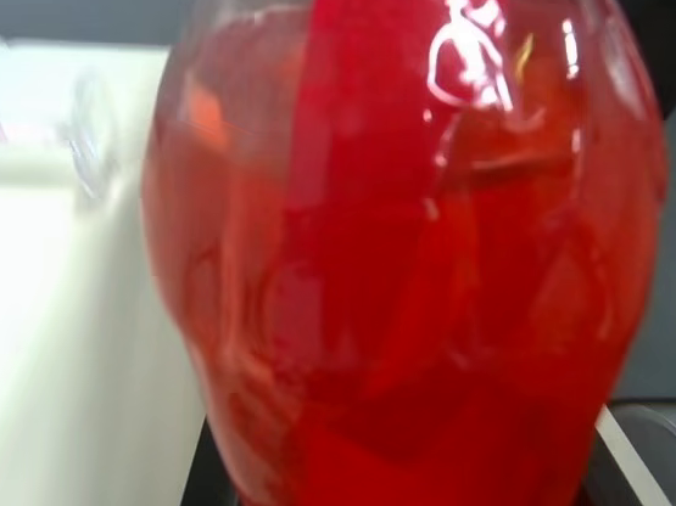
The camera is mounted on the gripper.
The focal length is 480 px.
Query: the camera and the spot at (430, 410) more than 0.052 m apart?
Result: yes
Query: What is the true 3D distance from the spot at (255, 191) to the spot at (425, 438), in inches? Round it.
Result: 3 in
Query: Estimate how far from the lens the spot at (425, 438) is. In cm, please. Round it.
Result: 7 cm
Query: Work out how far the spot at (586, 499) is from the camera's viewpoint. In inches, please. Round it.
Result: 3 in
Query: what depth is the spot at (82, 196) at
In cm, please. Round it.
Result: 28 cm
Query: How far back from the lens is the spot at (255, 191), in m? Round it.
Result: 0.12 m
